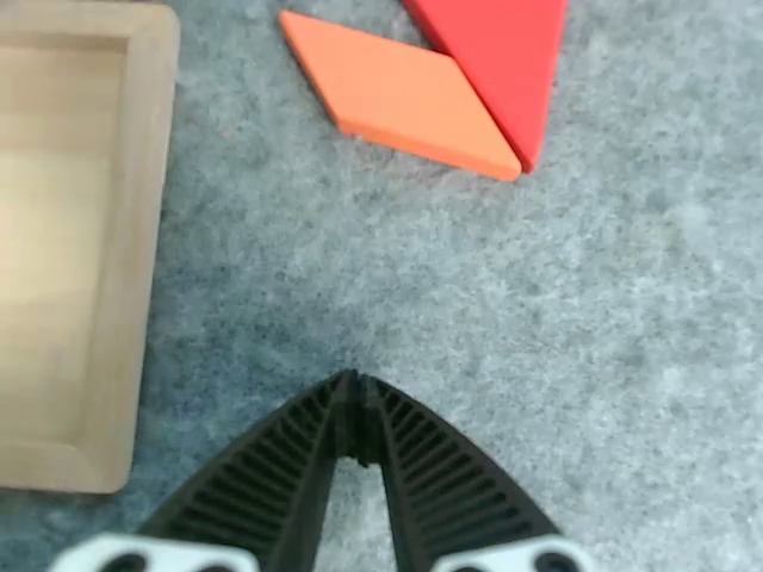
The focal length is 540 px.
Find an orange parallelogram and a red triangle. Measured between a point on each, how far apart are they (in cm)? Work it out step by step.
Orange parallelogram: pixel (403, 95), depth ≈ 13.7 cm
Red triangle: pixel (502, 42), depth ≈ 14.1 cm
Gap across the image ≈ 3.0 cm
Depth gap = 14.1 - 13.7 = 0.4 cm
Total distance = √(gap across the image² + depth gap²) = √(3.0² + 0.4²) = 3.0 cm
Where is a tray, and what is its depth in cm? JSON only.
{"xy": [86, 66], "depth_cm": 14.0}
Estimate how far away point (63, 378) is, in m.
0.13
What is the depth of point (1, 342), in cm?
13.2
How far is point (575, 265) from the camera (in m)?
0.14
